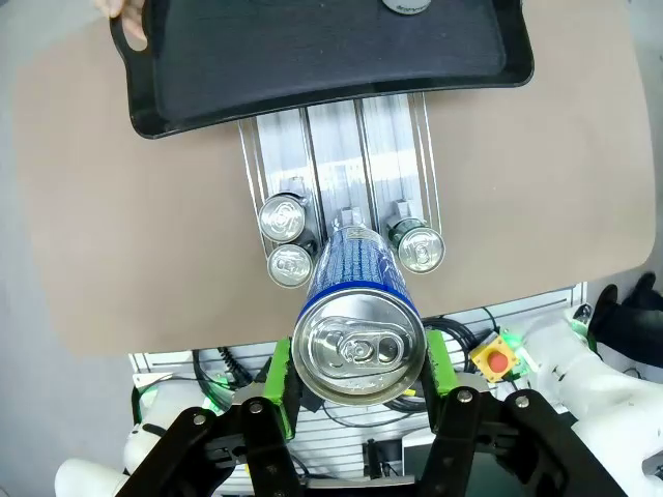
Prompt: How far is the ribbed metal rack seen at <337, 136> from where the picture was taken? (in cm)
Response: 50cm.

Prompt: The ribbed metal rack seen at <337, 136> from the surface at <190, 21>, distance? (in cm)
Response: 25cm.

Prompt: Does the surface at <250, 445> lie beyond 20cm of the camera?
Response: No.

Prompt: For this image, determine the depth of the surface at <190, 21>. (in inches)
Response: 13in.

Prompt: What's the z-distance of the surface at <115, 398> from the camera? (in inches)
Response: 65in.

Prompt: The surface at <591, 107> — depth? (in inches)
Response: 19in.

